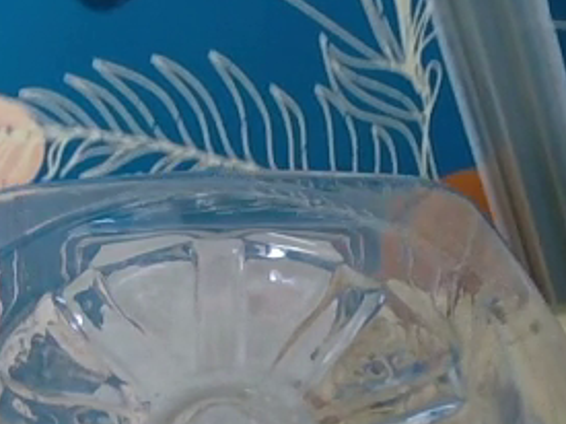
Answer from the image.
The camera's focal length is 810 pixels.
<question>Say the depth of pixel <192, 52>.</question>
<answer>37.0 centimeters</answer>
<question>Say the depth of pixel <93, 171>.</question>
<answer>36.8 centimeters</answer>
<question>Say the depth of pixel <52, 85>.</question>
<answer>35.3 centimeters</answer>
